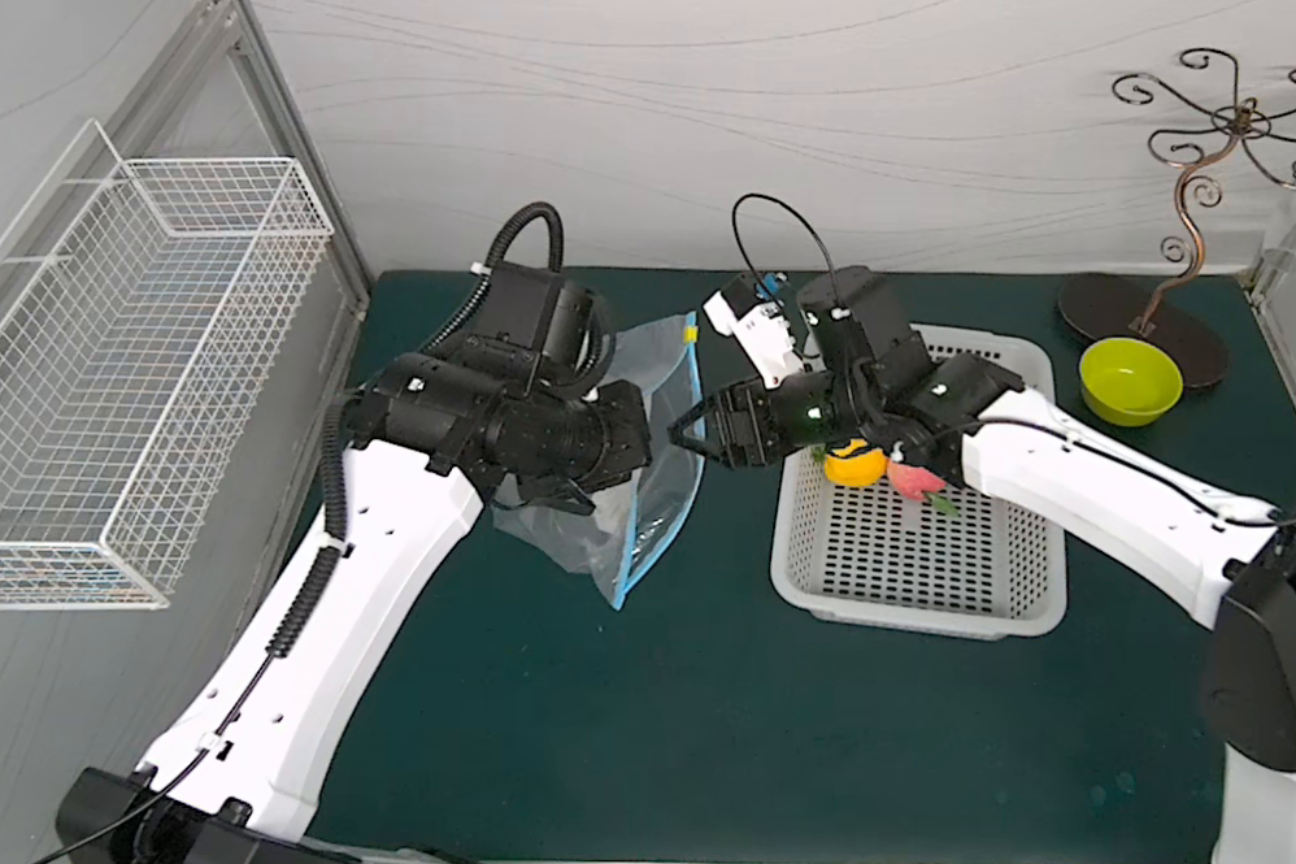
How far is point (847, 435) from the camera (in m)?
0.707
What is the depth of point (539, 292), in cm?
56.9
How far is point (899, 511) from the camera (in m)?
1.012
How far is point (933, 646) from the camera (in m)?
0.925
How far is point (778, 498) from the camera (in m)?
0.908
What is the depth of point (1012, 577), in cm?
94.0
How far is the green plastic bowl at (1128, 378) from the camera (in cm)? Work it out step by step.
Opposite edges: (1091, 341), (1165, 415)
True size ≈ 11.7 cm
Apparent size = √((1165 - 1091)² + (415 - 341)²) = 105 px
Focal length ≈ 950 px
Depth = focal length × true size / apparent size = 950 × 11.7 / 105 = 105.9 cm
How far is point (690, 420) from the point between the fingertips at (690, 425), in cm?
4.7
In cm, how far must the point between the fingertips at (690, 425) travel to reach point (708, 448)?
5.8
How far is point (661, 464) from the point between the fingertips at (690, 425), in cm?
6.9
